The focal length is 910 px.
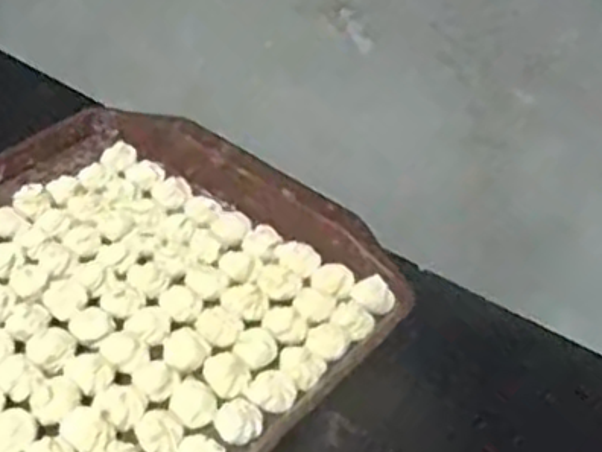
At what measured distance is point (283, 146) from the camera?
0.68m

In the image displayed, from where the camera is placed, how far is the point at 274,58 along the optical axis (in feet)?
2.12

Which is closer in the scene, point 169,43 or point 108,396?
point 108,396

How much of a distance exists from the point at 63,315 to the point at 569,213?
314 millimetres

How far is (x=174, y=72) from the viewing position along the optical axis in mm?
707

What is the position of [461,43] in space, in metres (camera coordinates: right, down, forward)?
(0.094, -0.110, 0.569)

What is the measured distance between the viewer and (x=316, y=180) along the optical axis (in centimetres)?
66.7

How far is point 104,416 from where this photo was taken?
0.49m

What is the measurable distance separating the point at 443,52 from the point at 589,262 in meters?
0.16

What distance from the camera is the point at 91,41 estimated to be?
729 mm

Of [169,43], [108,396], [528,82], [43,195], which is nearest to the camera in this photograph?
[108,396]

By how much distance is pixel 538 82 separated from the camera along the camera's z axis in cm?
55.6

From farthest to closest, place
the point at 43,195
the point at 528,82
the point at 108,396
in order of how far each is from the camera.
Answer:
1. the point at 43,195
2. the point at 528,82
3. the point at 108,396

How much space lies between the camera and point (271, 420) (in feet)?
1.71

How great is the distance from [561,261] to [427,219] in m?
0.09

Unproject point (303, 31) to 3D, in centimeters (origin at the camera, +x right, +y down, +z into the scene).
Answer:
(0.0, -13.1, 62.0)

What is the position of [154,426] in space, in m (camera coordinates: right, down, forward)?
(-0.081, 0.111, 0.496)

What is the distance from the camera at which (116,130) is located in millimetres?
705

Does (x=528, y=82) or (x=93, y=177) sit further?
(x=93, y=177)

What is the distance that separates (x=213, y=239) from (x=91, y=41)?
221 mm

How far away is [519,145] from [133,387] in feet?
0.90

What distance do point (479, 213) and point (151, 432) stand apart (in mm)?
259

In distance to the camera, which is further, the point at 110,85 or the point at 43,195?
the point at 110,85
